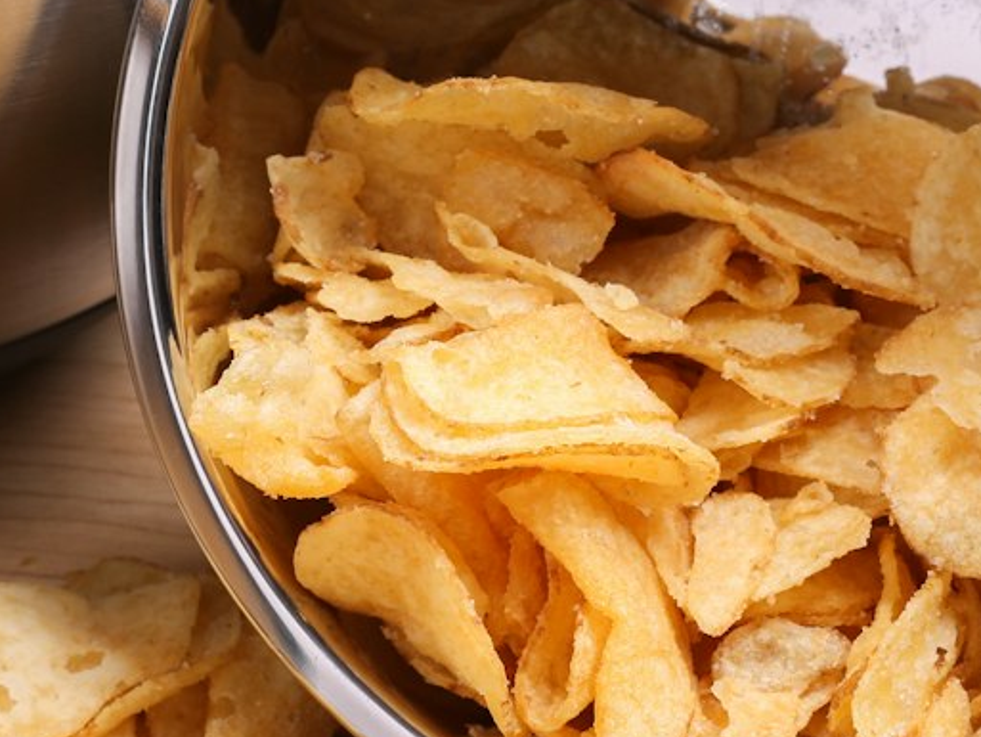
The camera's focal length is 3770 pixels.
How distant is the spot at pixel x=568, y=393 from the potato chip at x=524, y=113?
The distance is about 5.4 cm.
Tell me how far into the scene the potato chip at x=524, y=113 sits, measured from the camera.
It's about 55.5 cm away.
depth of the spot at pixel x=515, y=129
Around 56.0 cm.
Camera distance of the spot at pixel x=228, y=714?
It's 56.5 cm away.
